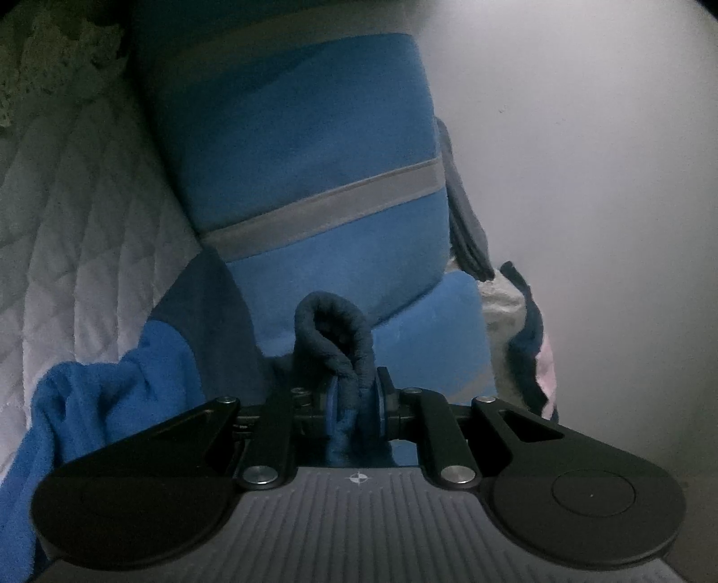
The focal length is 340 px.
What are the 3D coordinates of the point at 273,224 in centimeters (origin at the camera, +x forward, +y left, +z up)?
(34.8, 9.1, 8.6)

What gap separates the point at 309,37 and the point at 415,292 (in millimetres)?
363

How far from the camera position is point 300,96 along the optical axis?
29.3 centimetres

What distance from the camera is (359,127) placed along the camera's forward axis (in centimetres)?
33.1

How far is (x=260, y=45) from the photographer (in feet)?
0.825

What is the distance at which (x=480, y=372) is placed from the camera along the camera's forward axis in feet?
1.819

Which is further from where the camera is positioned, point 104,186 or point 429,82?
point 429,82

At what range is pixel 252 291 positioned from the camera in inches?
14.94

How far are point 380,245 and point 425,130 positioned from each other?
156 mm

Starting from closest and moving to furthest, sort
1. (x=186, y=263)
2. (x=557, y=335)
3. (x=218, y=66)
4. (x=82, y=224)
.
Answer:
(x=82, y=224) < (x=218, y=66) < (x=186, y=263) < (x=557, y=335)

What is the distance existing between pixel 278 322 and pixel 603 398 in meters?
1.135

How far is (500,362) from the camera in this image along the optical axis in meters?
0.678

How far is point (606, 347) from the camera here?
84.2 centimetres

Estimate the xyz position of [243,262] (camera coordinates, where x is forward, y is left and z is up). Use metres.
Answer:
(0.363, 0.130, 0.048)

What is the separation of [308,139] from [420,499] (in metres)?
0.341

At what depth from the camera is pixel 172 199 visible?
0.313 meters

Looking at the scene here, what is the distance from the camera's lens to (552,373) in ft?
2.242

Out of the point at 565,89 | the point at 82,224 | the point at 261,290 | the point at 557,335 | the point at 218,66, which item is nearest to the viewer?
the point at 82,224

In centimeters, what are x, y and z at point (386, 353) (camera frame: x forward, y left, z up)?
(48.1, -4.1, -7.1)

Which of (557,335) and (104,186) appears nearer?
(104,186)

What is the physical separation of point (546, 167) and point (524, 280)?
0.286m

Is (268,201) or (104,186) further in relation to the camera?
(268,201)

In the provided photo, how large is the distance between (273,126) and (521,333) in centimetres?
60.5
